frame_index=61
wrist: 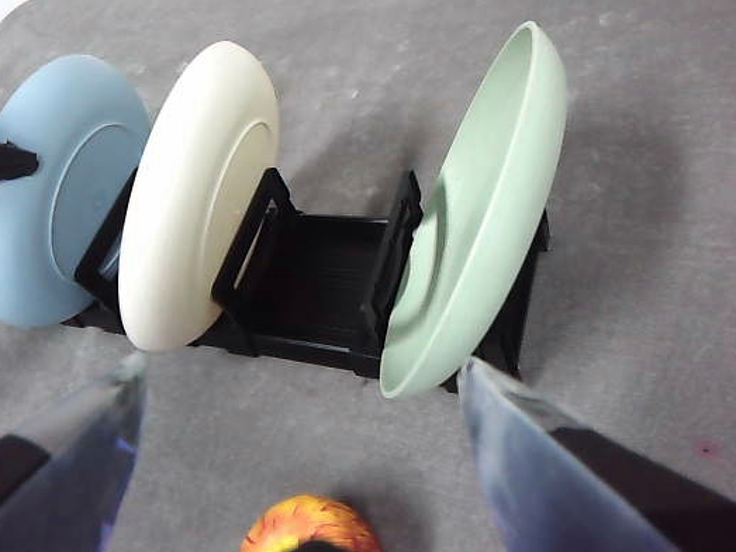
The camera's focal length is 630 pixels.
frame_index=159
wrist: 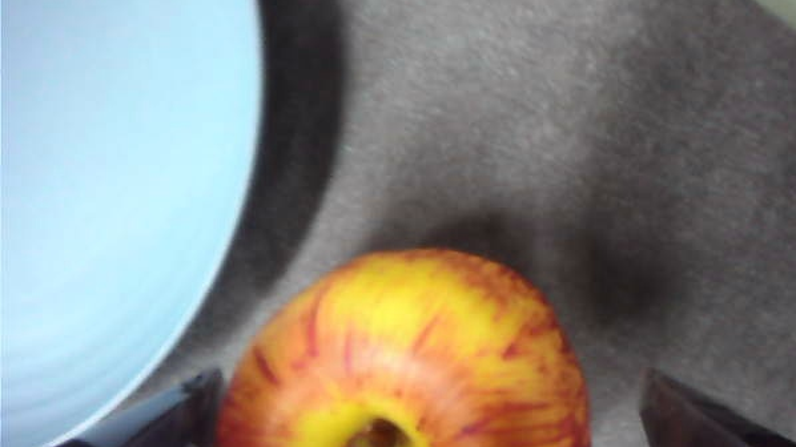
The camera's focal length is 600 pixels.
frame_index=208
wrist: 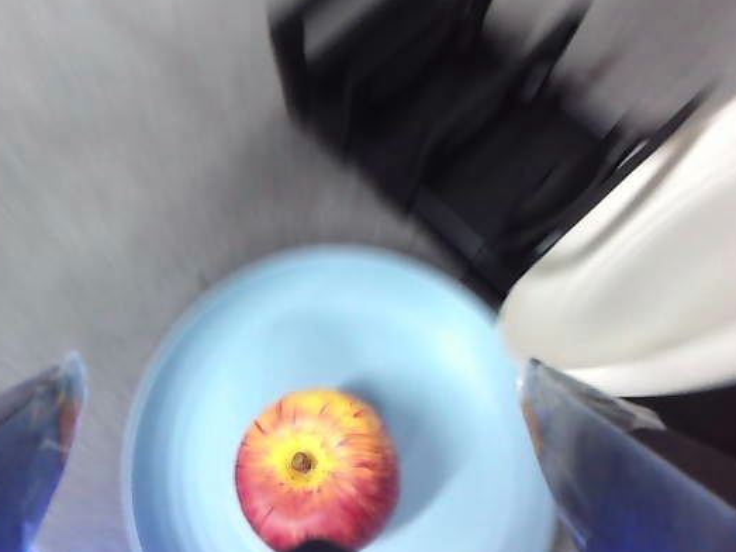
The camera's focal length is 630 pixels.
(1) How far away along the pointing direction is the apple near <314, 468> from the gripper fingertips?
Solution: Ignoring sideways offset, the apple near <314, 468> is ahead of the fingertips along the approach axis by 8.6 cm.
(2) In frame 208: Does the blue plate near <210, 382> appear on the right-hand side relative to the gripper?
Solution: nope
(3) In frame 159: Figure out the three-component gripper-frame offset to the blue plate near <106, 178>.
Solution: Relative to the jaws and in their own frame, the blue plate near <106, 178> is 9.0 cm left, 3.6 cm up and 4.8 cm forward.
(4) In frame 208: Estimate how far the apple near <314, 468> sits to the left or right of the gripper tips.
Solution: Laterally, the apple near <314, 468> lies away from the gripper tips by 0.3 cm right.
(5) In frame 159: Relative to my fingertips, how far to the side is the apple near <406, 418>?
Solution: To line the gripper up with the apple near <406, 418>, it needs to move 0.5 cm left.
